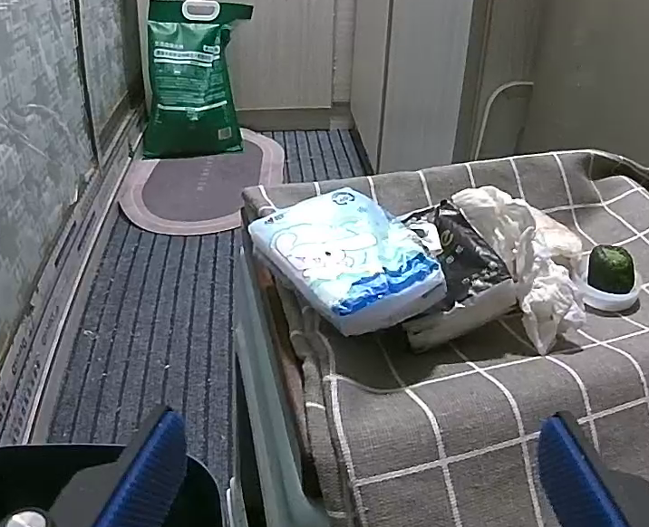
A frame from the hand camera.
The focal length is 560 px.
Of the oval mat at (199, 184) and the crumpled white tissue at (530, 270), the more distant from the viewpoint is the oval mat.
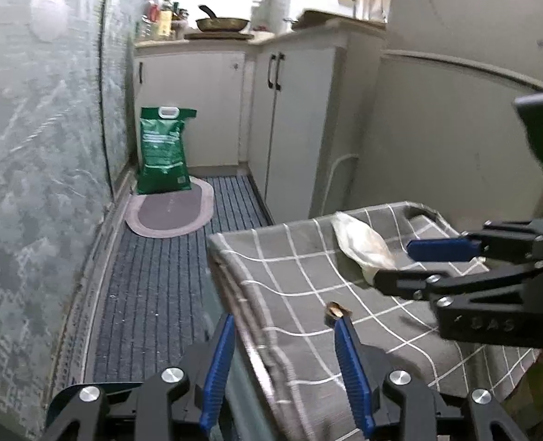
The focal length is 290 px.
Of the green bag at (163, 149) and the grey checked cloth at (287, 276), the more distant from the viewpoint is the green bag.
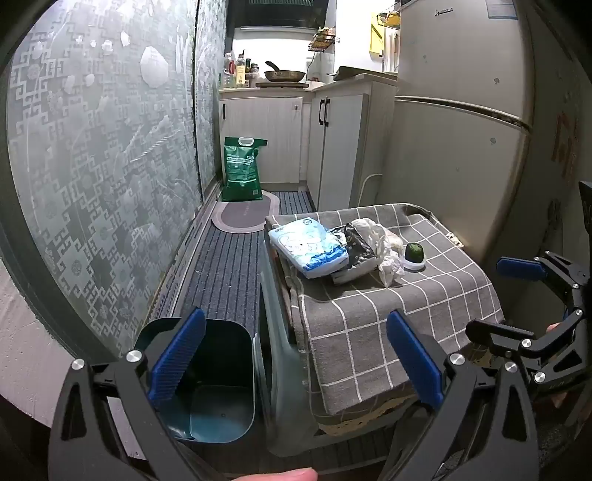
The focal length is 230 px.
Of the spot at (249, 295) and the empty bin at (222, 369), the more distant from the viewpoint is the spot at (249, 295).
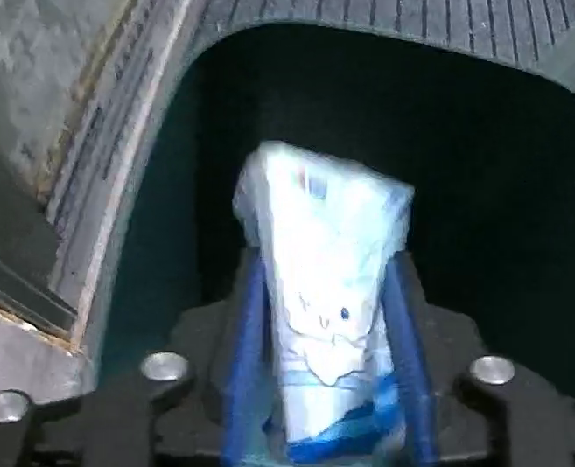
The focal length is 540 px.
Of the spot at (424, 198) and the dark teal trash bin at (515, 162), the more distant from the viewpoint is the spot at (424, 198).
